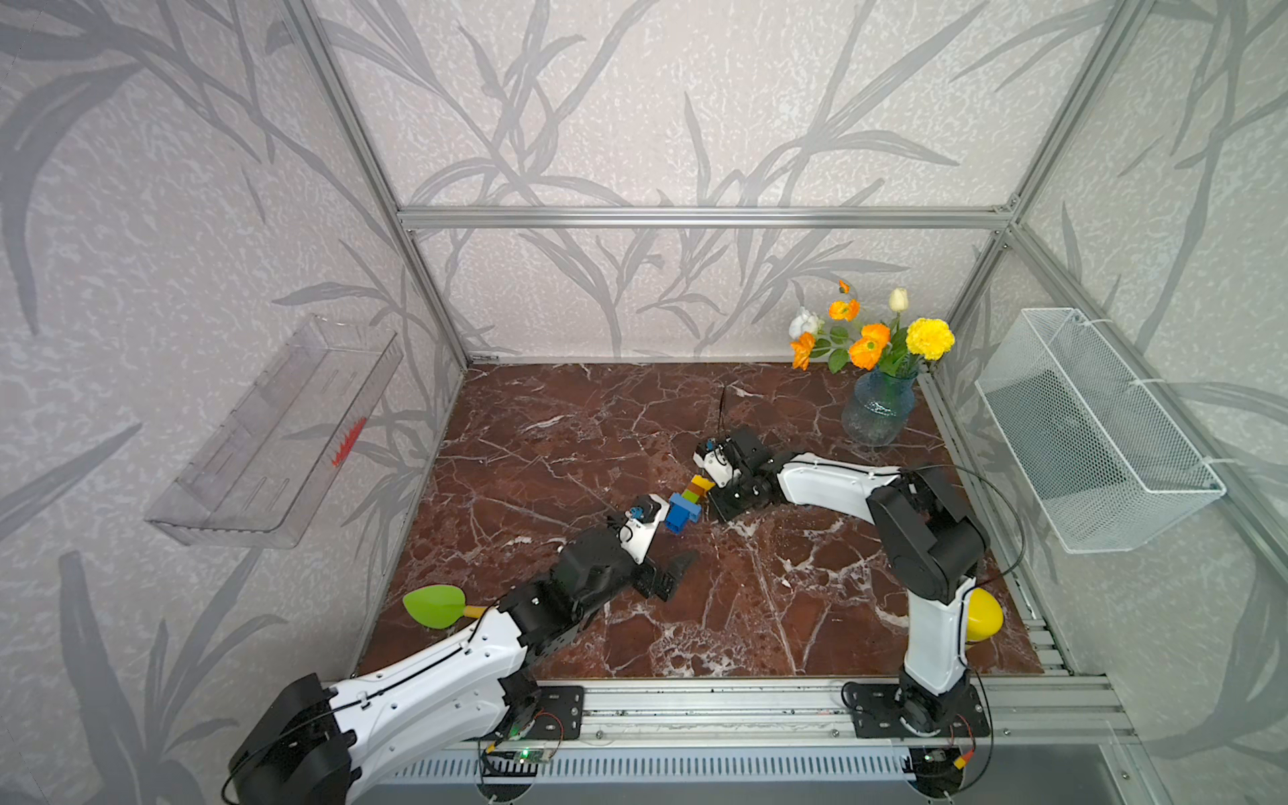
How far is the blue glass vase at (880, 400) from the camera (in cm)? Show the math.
Real span ≈ 12.5 cm
Endpoints: (850, 387), (909, 413)
Span in pixels = √((909 - 850)² + (413 - 387)²) = 64 px
Focal length ≈ 490 px
Depth = focal length · real span / span in pixels = 490 · 12.5 / 64 = 95.7 cm
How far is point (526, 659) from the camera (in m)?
0.570
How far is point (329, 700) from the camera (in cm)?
44.0
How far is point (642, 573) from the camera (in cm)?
69.6
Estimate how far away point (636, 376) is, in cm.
121.1
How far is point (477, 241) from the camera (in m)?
1.022
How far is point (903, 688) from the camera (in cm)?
68.6
